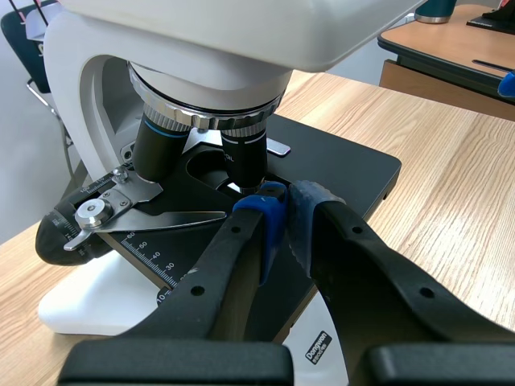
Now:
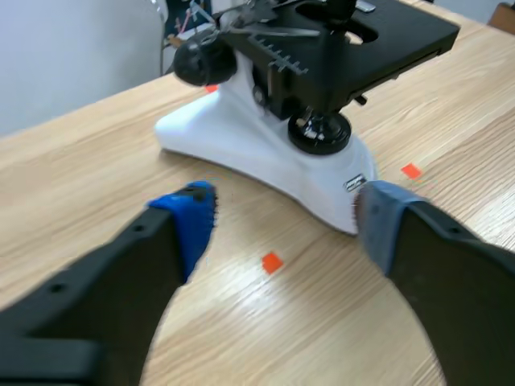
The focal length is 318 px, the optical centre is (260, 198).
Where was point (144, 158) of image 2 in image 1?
[31, 351]
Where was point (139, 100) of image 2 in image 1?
[23, 255]
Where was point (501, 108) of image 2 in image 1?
[433, 176]
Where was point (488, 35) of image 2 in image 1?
[392, 98]
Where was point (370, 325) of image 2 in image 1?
out of view
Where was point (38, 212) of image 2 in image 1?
out of view
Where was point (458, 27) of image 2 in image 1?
[395, 164]
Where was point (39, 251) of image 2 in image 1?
out of view
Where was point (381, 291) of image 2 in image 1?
out of view
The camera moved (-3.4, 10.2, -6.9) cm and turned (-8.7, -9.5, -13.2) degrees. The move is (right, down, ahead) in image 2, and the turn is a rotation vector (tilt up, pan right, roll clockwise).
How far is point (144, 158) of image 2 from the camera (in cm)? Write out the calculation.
In image 1: (31, 351)
Lens distortion: small
With the camera's turn undone = (31, 351) rotated by (8.7, 9.5, 13.2) degrees = (92, 242)
Disparity in y = 242 - 158 = 84 px
Pixels from centre = 242 - 198 = 44 px
Depth = (focal length * move down - pixels from centre * move ahead) / disparity = (318 * 10.2 - 44 * (-6.9)) / 84 = (3243.6 - (-303.6)) / 84 = 3547.2 / 84 = 42.2 cm
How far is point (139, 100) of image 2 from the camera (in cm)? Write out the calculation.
In image 1: (23, 255)
Lens distortion: small
With the camera's turn undone = (23, 255) rotated by (8.7, 9.5, 13.2) degrees = (96, 159)
Disparity in y = 159 - 100 = 59 px
Pixels from centre = 159 - 198 = -39 px
Depth = (focal length * move down - pixels from centre * move ahead) / disparity = (318 * 10.2 - (-39) * (-6.9)) / 59 = (3243.6 - 269.1) / 59 = 2974.5 / 59 = 50.4 cm
